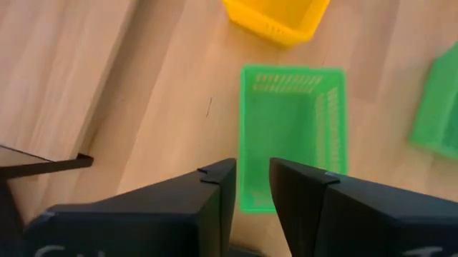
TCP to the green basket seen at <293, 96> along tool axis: 20.5 centimetres
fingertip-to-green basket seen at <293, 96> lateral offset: right 7.2 centimetres
